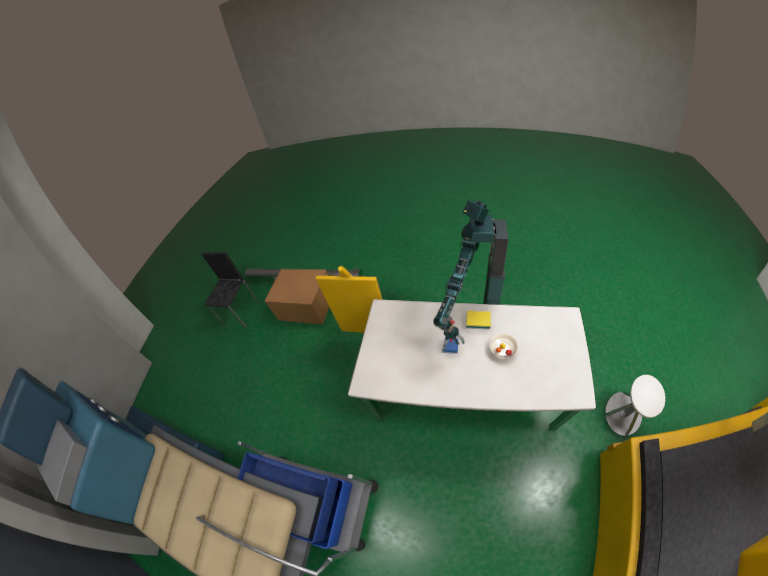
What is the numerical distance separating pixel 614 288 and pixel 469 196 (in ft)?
8.549

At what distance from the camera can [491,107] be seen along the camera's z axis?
19.773 ft

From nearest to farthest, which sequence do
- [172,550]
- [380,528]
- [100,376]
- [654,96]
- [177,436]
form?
1. [172,550]
2. [380,528]
3. [177,436]
4. [100,376]
5. [654,96]

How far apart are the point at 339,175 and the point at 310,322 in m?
3.573

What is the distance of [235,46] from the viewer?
549.3 cm

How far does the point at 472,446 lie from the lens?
2.220 m

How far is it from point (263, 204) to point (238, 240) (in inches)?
43.39

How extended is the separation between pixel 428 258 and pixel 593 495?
3.197 meters

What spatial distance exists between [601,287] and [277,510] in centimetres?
385.5

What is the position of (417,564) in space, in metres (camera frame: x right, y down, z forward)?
(0.259, 2.138, 1.626)

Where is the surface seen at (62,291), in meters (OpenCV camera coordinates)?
(-3.670, 0.040, 2.024)

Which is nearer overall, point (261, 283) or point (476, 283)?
point (476, 283)

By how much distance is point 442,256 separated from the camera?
373.7 centimetres

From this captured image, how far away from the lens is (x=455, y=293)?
6.002 feet

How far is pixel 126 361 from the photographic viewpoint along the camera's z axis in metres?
2.931

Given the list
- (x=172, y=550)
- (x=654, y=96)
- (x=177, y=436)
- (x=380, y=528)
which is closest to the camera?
(x=172, y=550)

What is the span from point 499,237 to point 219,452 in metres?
3.114

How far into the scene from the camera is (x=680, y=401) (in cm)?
184.8

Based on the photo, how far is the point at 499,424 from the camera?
2295mm

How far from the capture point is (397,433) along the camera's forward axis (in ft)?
7.937

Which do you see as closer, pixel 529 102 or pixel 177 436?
pixel 177 436

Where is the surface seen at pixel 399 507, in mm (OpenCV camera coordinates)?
(125, 1768, 1980)

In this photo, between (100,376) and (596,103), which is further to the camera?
(596,103)
